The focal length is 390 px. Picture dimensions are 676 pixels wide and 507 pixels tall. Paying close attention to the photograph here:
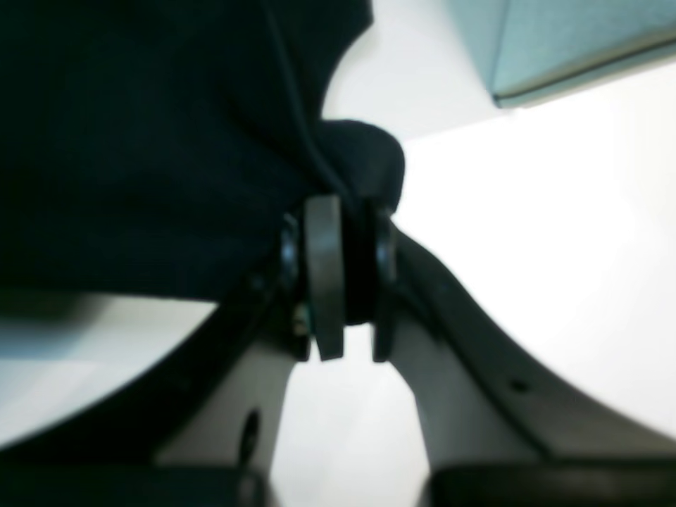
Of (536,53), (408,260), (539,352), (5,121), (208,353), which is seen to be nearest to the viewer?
(208,353)

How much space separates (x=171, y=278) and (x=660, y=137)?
0.420m

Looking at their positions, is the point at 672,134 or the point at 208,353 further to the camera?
the point at 672,134

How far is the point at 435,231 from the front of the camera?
0.239 meters

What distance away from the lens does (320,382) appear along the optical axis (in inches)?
8.41

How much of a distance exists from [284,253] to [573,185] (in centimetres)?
28.2

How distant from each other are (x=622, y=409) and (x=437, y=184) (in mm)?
293

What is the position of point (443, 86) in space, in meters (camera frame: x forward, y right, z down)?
(0.235, 0.065, -0.103)

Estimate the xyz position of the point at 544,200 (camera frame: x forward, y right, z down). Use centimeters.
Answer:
(27.9, 15.3, -3.9)

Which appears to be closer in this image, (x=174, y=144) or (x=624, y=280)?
(x=174, y=144)

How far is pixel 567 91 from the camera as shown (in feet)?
0.676

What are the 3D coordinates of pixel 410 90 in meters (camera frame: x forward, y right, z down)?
(0.225, 0.042, -0.095)

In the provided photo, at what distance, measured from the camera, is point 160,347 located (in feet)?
0.579

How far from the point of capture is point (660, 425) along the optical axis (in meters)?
0.375

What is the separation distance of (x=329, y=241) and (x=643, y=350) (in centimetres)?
39.5

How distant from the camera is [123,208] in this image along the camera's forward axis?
0.520 feet

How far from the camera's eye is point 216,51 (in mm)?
165

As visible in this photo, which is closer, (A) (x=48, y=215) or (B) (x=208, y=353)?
(B) (x=208, y=353)

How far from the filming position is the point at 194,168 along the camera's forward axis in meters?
0.165

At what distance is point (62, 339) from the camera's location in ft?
0.537

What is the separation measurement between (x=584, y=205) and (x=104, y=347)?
13.12 inches

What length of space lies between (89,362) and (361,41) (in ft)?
0.673

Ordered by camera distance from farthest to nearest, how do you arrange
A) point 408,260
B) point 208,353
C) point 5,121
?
point 5,121, point 408,260, point 208,353
